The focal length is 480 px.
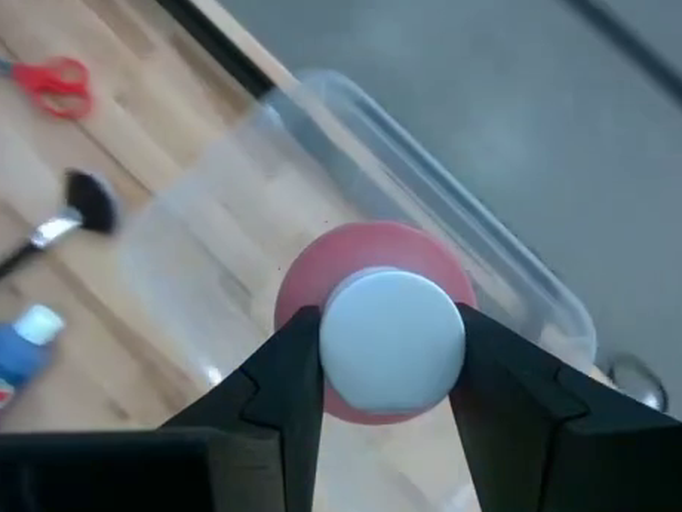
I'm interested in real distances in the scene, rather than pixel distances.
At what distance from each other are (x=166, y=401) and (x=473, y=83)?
1284mm

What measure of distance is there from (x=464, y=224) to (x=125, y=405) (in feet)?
1.046

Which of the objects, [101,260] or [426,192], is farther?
[101,260]

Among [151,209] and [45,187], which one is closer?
[151,209]

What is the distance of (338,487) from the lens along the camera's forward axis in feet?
1.335

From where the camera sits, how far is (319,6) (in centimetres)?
142.1

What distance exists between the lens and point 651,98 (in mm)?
1414

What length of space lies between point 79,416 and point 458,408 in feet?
1.339

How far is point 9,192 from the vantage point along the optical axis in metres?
0.440

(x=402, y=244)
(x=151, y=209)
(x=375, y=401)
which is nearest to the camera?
(x=375, y=401)

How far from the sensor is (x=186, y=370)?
16.51 inches

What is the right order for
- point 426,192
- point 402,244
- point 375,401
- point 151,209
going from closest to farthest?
1. point 375,401
2. point 402,244
3. point 151,209
4. point 426,192

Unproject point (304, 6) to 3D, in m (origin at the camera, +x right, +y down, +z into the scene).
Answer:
(-0.108, -0.739, 1.419)

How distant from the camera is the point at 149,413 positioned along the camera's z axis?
0.413 metres

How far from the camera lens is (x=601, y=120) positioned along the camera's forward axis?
1.395m

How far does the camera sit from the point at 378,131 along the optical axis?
12.06 inches

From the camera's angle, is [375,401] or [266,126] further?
[266,126]

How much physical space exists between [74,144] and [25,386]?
0.718ft

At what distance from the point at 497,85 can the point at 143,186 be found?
123.0cm

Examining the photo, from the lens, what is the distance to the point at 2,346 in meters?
0.374

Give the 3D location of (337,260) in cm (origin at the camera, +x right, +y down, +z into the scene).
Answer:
(-0.1, 0.1, 11.0)

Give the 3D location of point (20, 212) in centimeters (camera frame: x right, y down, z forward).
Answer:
(-29.1, -3.9, 43.7)

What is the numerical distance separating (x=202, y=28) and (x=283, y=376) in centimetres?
47.7
